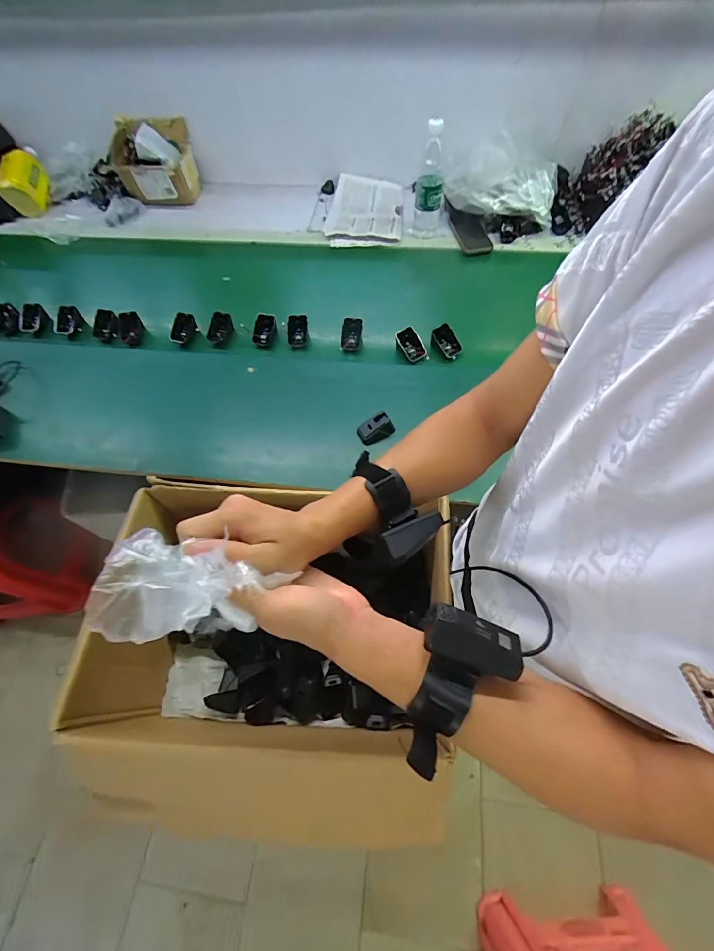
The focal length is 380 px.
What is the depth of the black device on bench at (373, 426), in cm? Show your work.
Opposite edges: (360, 440), (391, 420)
True span ≈ 7.0 cm
Span in the image = √((391 - 360)² + (440 - 420)²) = 37 px
Depth = focal length · true span / span in the image = 380 · 7.0 / 37 = 71.9 cm
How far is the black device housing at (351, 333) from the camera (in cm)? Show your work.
Opposite edges: (352, 318), (350, 354)
True span ≈ 7.8 cm
Span in the image = √((352 - 350)² + (354 - 318)²) = 36 px
Depth = focal length · true span / span in the image = 380 · 7.8 / 36 = 82.3 cm
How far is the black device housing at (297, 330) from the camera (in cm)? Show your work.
Opposite edges: (296, 315), (298, 349)
True span ≈ 7.6 cm
Span in the image = √((298 - 296)² + (349 - 315)²) = 34 px
Depth = focal length · true span / span in the image = 380 · 7.6 / 34 = 84.9 cm
